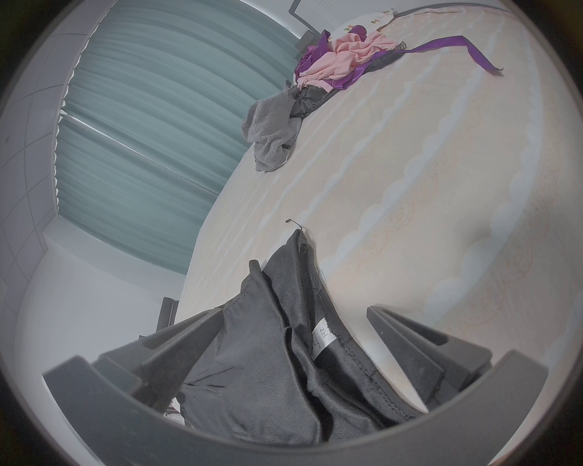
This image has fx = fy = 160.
Question: Which is closer: the spot at pixel <258, 110>, the spot at pixel <291, 315>?
A: the spot at pixel <258, 110> B: the spot at pixel <291, 315>
Answer: B

Question: From this vantage point, how far off is the spot at pixel <325, 163>?
A: 14.7 in B: 7.9 in
Answer: B

Question: Checking: how far is the spot at pixel <169, 123> from my camera right now?
A: 21.5 in B: 41.6 in C: 80.4 in
Answer: B

Question: Camera-to-spot at pixel <322, 353> range?
A: 17.0 in B: 3.8 in C: 8.0 in
Answer: B

Question: What's the length of the vector from the spot at pixel <258, 110> to the spot at pixel <322, 353>?
A: 4.1 in B: 8.5 in C: 17.5 in
Answer: C

Question: Estimate how far from the lens the spot at pixel <294, 143> is.
A: 12.9 in B: 6.5 in
Answer: A

